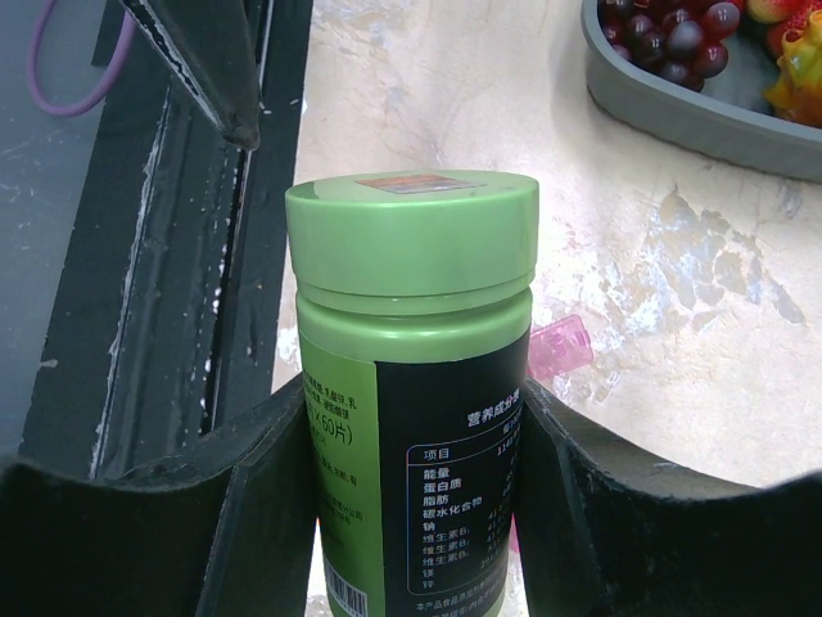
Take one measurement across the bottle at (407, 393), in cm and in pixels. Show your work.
Real span ≈ 4.4 cm
Endpoints: (306, 393), (520, 393)
Span in the image = 520 - 306 = 214 px
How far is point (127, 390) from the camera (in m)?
0.32
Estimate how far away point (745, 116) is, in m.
0.29
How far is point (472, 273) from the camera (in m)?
0.08
